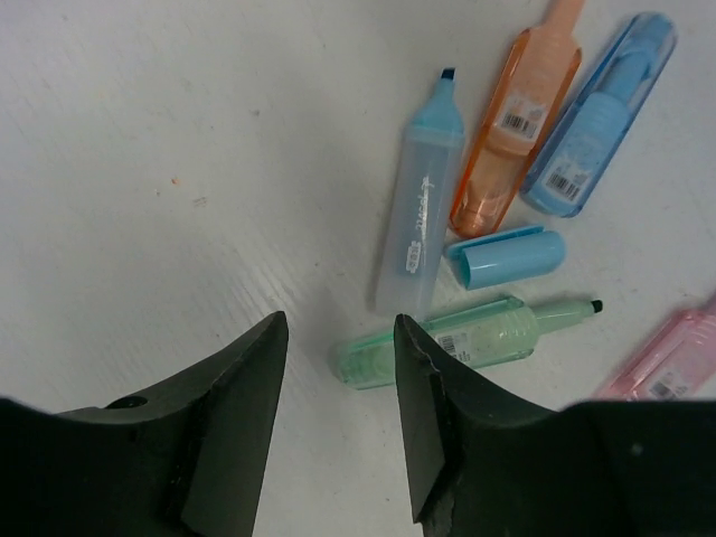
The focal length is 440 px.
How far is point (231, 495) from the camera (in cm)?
8.6
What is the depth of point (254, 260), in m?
0.194
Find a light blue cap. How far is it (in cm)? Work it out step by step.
Location: (526, 252)
Endpoints: (501, 232), (512, 281)
Apparent size = √((512 - 501)² + (281 - 232)²) = 50 px
Physical size ≈ 2.1 cm
Depth = focal length · physical size / apparent size = 440 · 2.1 / 50 = 18.5 cm
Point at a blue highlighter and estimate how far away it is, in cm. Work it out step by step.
Location: (575, 156)
Endpoints: (578, 98), (628, 128)
Apparent size = √((628 - 578)² + (128 - 98)²) = 58 px
Physical size ≈ 2.3 cm
Depth = focal length · physical size / apparent size = 440 · 2.3 / 58 = 17.4 cm
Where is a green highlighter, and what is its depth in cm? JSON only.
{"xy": [500, 330], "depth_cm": 18.4}
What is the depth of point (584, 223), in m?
0.188
